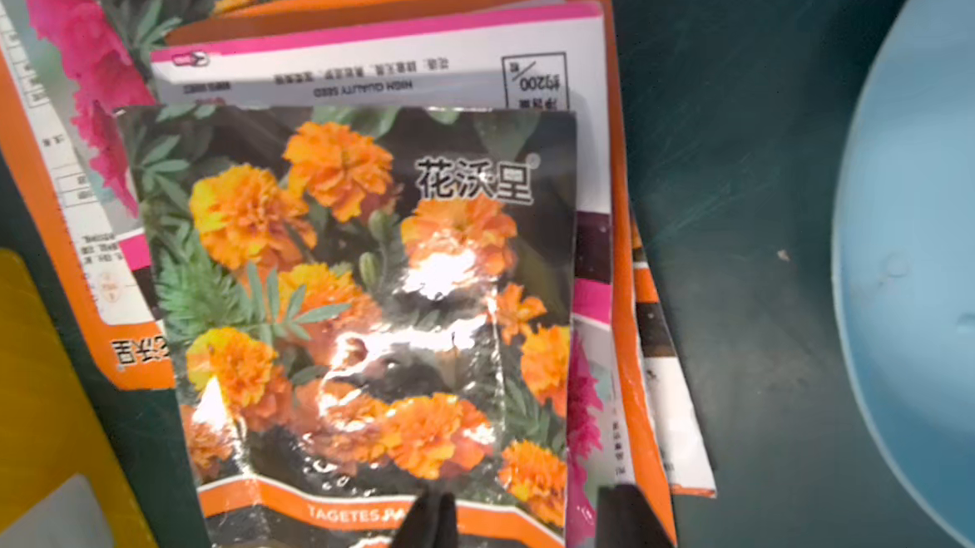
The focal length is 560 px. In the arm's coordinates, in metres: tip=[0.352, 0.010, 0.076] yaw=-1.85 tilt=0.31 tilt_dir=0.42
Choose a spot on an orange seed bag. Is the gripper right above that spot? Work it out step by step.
Orange seed bag: at (365, 302)
Going straight down, the gripper lands at: (569, 403)
Error right in the picture: about -0.051 m
Error up in the picture: about 0.021 m
Picture right, in the arm's axes = (cos(yaw), sin(yaw)) = (cos(-1.85), sin(-1.85)) = (-0.276, -0.961)
Picture up, in the arm's axes = (-sin(yaw), cos(yaw)) = (0.961, -0.276)
Move = error right * picture right + error up * picture up = -0.051 * (-0.276, -0.961) + 0.021 * (0.961, -0.276) = (0.034, 0.043) m
Goal = tip + move = (0.352, 0.010) + (0.034, 0.043) = (0.386, 0.053) m
Distance to move = sqrt(0.034^2 + 0.043^2) = 0.055 m
Lined up (within 0.02 m)? 0.055 >= 0.02, so no
